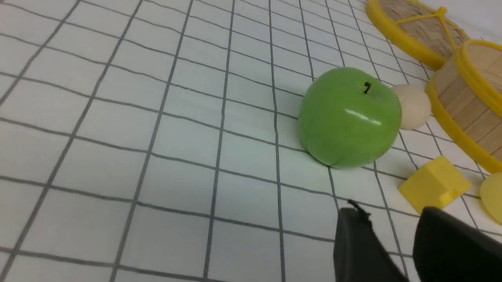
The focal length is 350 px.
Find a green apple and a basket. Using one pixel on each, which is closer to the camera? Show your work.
Green apple: at (349, 118), depth ~ 24.3 cm
Basket: at (464, 86), depth ~ 38.7 cm
Comparison: 24.3 < 38.7
Closer: green apple
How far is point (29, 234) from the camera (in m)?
0.166
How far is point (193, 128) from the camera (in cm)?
25.3
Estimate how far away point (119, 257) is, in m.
0.174
